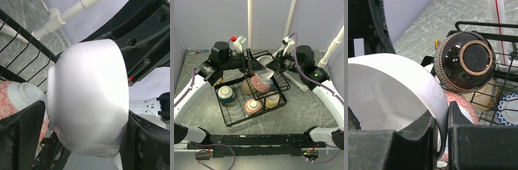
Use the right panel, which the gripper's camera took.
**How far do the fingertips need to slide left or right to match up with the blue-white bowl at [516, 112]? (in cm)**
right 16.2

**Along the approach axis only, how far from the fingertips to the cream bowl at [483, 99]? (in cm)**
15.5

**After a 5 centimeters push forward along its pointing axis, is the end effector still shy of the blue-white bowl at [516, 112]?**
yes

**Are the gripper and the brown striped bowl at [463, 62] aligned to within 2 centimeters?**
no

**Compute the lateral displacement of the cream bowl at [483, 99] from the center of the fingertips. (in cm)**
right 9.0

